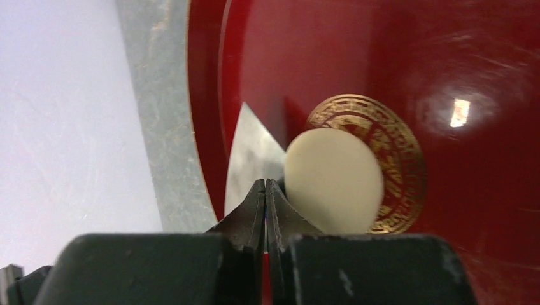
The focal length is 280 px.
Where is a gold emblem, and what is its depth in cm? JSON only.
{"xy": [397, 159], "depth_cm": 11.3}
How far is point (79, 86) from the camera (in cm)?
56.8
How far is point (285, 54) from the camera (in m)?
0.15
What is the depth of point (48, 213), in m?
0.60
